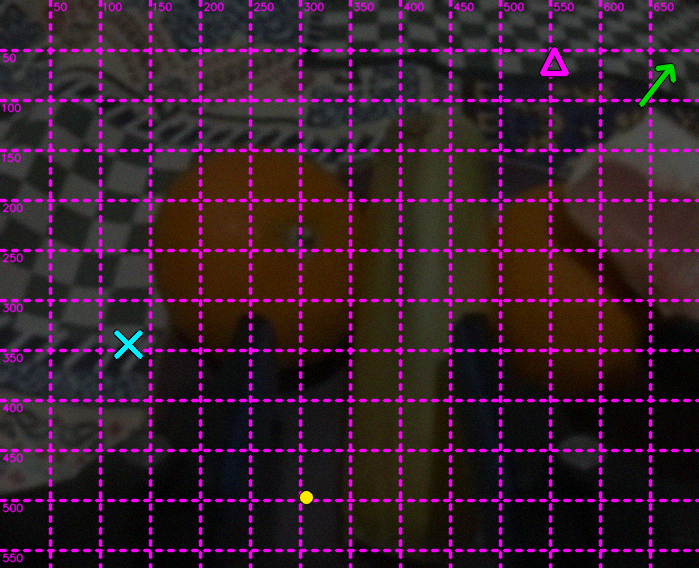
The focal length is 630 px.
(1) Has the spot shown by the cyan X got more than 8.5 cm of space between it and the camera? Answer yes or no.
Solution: Yes.
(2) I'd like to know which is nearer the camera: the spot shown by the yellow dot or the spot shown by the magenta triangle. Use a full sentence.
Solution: Between the spot shown by the magenta triangle and the spot shown by the yellow dot, the nearer to the camera turns out to be the spot shown by the yellow dot.
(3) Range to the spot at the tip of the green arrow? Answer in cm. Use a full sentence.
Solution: From the viewpoint of this photo, the spot at the tip of the green arrow is 30.0 cm away.
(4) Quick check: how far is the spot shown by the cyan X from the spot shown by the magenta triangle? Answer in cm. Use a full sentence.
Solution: The spot shown by the cyan X and the spot shown by the magenta triangle are 24.4 cm apart.
